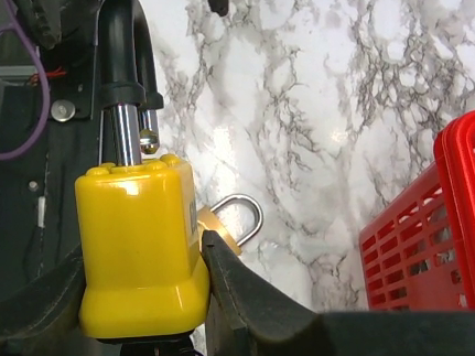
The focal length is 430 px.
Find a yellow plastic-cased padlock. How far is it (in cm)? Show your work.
Position in the image: (147, 278)
Endpoints: (136, 165), (146, 336)
Apparent size = sqrt((146 - 136)^2 + (336 - 165)^2) = 171 px
Actual size: about 3.5 cm
Depth = focal length * actual size / apparent size = 430 * 3.5 / 171 = 8.8 cm
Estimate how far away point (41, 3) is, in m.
0.111
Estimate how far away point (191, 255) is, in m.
0.094
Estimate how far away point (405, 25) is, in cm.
58.8
